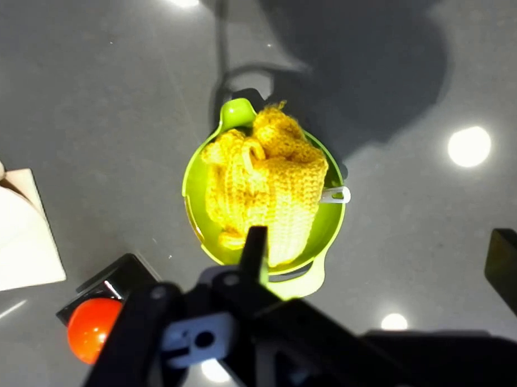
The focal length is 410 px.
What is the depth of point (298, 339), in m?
0.084
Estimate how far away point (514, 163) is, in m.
0.546
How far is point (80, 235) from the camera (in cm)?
56.5
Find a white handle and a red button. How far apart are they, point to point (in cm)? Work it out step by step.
White handle: pixel (337, 195), depth ≈ 46.6 cm
Red button: pixel (93, 329), depth ≈ 48.7 cm
Gap across the image ≈ 32.9 cm
Depth gap = 48.7 - 46.6 = 2.1 cm
Total distance = √(gap across the image² + depth gap²) = √(32.9² + 2.1²) = 33.0 cm
